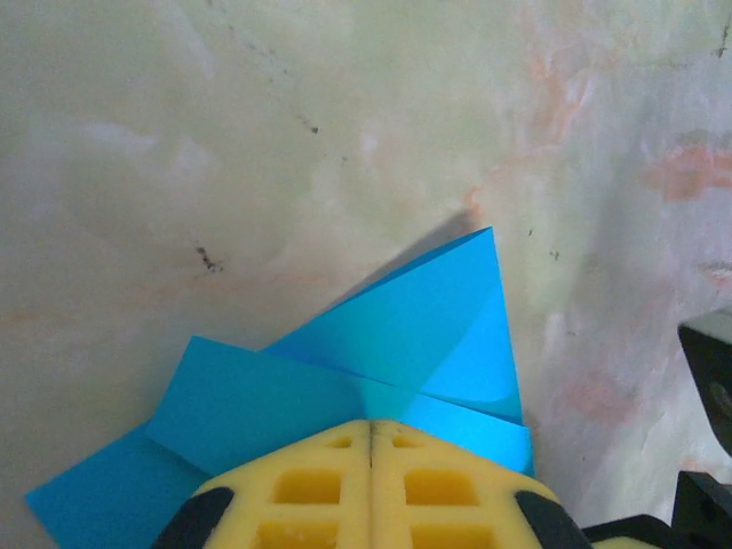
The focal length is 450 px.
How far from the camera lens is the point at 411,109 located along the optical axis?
0.314ft

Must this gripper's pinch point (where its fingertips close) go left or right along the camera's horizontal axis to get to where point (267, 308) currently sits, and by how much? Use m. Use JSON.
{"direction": "left", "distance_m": 0.018}

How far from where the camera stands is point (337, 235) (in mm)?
87

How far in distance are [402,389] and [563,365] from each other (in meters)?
0.076

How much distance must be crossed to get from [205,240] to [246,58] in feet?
0.099

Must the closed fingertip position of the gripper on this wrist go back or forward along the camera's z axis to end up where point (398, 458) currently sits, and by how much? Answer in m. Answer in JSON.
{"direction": "back", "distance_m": 0.022}

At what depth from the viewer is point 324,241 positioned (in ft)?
0.279

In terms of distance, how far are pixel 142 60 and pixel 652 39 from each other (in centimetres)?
18.6

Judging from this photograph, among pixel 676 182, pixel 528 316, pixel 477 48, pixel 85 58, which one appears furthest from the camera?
pixel 676 182

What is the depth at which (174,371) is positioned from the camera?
2.74 inches

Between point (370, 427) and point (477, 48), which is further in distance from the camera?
point (477, 48)

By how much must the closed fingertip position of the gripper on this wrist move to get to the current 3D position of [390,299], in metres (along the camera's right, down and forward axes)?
(0.004, -0.025, -0.001)

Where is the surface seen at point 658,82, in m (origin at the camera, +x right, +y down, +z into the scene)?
(0.115, -0.076, 0.176)

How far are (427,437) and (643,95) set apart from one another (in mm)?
161

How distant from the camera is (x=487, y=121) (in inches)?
4.41

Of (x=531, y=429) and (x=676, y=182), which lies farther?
(x=676, y=182)

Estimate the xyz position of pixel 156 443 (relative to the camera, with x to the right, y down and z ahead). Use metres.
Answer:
(-0.032, 0.026, 0.068)

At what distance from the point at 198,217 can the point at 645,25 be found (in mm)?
181

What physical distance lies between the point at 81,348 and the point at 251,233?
30 mm

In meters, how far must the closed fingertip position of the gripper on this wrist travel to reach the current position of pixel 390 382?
0.008

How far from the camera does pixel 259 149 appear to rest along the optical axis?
0.075 m

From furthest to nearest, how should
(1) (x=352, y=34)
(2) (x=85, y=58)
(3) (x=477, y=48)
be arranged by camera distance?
1. (3) (x=477, y=48)
2. (1) (x=352, y=34)
3. (2) (x=85, y=58)

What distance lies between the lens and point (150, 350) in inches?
2.65

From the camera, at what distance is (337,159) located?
8.5 cm

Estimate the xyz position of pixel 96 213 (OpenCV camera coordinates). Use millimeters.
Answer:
(-37, -8, 61)

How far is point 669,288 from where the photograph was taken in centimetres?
20.4

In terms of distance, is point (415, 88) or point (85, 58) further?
point (415, 88)
